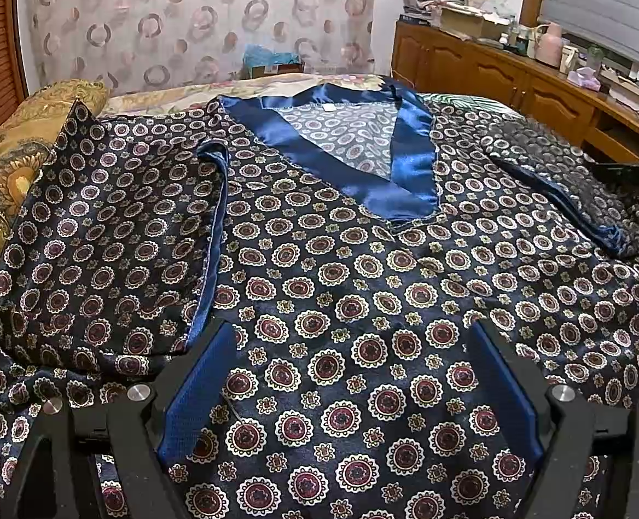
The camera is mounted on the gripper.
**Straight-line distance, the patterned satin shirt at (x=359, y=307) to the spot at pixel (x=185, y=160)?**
It's about 180 mm.

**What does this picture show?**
A dark, patterned satin-like garment with shiny blue trim is spread out in a bedroom-like room, with two gripper fingers reaching in from the bottom of the view.

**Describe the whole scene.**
A garment with a V-shaped neckline lies spread out flat, filling most of the view, with the black and blue fingers of a gripper in front of it. Behind it are a pale curtain-like backdrop and, on the right, a wooden cabinet with assorted items on top. Yellowish patterned fabric is visible at the left edge.

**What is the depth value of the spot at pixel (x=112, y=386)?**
123 mm.

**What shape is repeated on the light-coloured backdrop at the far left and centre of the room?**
Rings or circles

